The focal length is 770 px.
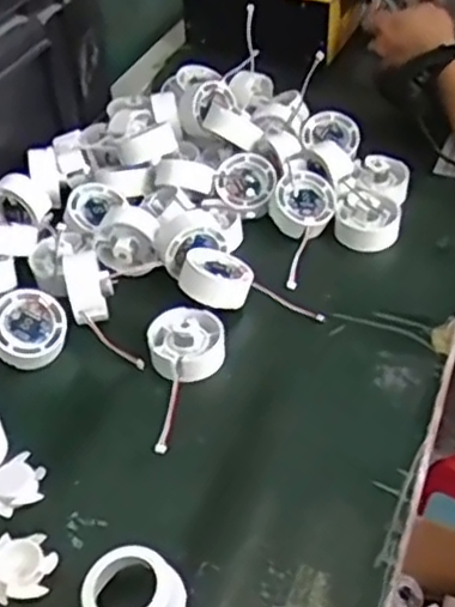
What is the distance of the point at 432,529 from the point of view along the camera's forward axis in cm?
98.5

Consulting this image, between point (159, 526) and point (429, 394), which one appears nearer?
point (159, 526)

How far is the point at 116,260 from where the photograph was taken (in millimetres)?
633

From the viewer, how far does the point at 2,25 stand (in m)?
0.64

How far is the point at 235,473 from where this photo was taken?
492 mm

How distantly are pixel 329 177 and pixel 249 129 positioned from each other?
0.09 m

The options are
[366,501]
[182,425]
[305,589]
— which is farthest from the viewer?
[182,425]

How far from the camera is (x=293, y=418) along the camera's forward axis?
52.8 cm

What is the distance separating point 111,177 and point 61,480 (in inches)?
11.50

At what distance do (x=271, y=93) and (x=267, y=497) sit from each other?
1.487 feet

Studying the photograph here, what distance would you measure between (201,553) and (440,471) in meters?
0.80

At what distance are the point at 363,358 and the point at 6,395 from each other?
258mm

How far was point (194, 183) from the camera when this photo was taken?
67.4 centimetres

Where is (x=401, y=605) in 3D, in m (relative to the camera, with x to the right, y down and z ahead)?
(0.243, 0.421, 1.052)

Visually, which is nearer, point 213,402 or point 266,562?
point 266,562

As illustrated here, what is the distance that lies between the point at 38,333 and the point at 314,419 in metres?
0.21

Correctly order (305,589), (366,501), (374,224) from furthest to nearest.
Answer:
(374,224), (366,501), (305,589)

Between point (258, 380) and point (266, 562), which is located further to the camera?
point (258, 380)

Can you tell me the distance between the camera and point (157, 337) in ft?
1.85

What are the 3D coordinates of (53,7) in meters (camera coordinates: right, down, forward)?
(-0.153, -0.259, 0.694)

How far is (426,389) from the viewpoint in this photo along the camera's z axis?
0.53 meters

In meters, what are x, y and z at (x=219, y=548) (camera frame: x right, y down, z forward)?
(-0.005, 0.145, 0.450)

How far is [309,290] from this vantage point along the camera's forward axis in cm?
61.7
